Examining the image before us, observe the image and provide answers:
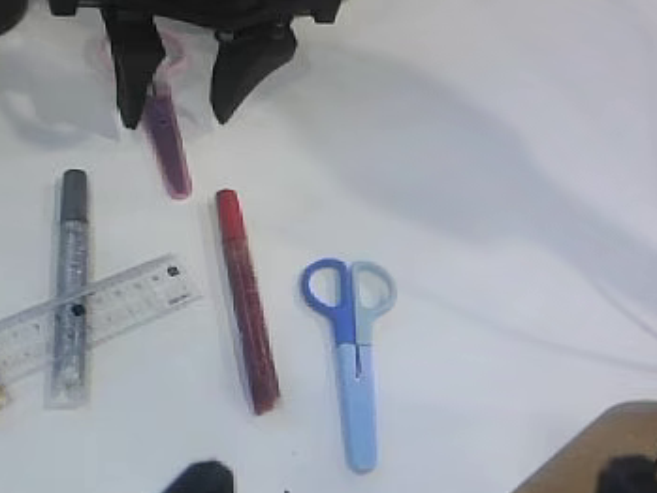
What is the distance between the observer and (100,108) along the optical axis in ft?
1.729

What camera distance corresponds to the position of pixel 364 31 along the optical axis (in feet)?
2.060

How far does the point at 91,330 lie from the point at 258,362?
0.080 m

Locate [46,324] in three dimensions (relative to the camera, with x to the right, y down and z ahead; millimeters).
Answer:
(-130, 37, 441)

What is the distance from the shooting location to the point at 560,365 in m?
0.521

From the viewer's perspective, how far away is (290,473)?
0.440 metres

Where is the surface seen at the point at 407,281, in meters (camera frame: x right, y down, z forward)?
(0.045, 0.020, 0.522)

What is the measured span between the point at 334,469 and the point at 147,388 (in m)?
0.097

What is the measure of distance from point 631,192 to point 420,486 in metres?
0.277

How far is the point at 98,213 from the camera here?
19.25 inches

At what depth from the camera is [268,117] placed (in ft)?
1.835

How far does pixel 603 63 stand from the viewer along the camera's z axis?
68.8 centimetres

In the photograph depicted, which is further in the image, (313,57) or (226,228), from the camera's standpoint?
(313,57)

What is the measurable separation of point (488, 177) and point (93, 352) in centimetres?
27.2

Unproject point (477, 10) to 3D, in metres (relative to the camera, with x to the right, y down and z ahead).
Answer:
(0.109, -0.172, 0.677)

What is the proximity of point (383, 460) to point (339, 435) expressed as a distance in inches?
0.98

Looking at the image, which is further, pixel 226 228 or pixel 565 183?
pixel 565 183

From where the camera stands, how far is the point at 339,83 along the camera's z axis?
59.3 centimetres

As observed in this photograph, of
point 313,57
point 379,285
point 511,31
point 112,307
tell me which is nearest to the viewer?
point 112,307

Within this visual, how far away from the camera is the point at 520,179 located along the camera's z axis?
0.594m

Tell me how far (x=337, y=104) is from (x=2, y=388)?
10.53 inches

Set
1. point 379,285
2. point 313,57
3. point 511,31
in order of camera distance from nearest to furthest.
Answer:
point 379,285
point 313,57
point 511,31

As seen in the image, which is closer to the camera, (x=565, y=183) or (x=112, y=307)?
(x=112, y=307)
